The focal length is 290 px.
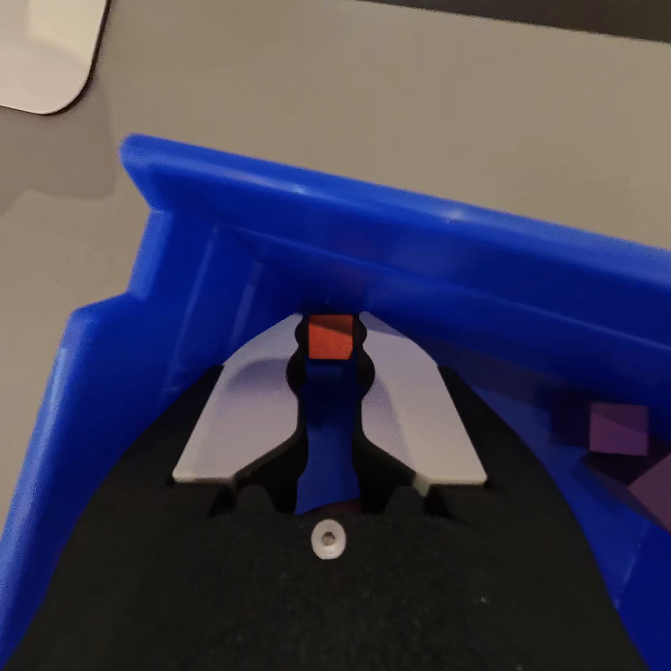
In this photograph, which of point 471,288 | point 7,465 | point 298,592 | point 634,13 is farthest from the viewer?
point 7,465

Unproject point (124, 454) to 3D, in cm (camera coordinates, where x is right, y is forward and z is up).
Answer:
(-4.8, 6.5, -2.7)

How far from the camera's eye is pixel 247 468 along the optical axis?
0.208ft

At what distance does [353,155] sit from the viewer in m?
0.15

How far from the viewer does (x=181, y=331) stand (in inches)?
3.05

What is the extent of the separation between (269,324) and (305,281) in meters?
0.03

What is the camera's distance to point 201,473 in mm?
62

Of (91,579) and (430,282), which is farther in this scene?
(430,282)

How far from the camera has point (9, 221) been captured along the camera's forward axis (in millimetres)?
177

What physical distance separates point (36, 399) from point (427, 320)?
0.23m

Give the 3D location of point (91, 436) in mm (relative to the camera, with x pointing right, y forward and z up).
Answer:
(-53, 63, -22)

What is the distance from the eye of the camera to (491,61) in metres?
0.14

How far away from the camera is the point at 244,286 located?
0.10 m

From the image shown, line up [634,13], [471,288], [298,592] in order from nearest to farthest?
[298,592] → [471,288] → [634,13]

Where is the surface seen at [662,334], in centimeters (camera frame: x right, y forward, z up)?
(6.7, 6.0, 0.0)

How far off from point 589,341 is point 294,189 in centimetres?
8.2

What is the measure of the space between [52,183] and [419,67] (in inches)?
8.61

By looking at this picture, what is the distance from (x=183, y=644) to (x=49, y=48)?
0.939ft

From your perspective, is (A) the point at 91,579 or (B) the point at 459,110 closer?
(A) the point at 91,579

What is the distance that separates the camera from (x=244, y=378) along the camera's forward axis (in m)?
0.09

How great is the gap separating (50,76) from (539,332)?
0.28 meters

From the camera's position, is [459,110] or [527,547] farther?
[459,110]

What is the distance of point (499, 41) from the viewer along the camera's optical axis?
0.14m
